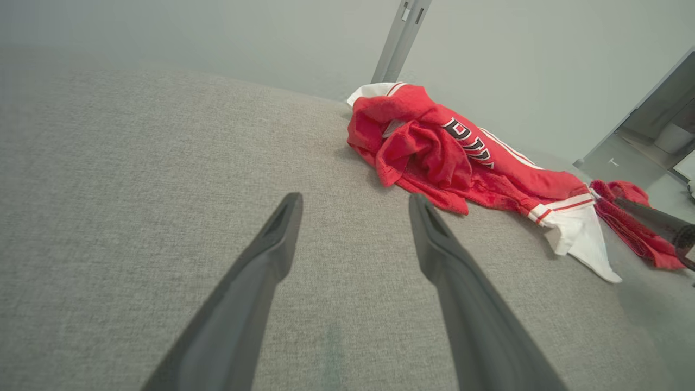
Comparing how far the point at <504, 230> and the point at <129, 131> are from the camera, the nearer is the point at <129, 131>.
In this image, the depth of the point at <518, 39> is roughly 699 mm.
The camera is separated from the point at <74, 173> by 167 mm.
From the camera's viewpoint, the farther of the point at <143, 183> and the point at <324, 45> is the point at <324, 45>.
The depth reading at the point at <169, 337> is 126 mm.
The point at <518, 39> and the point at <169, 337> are 927 mm apart.
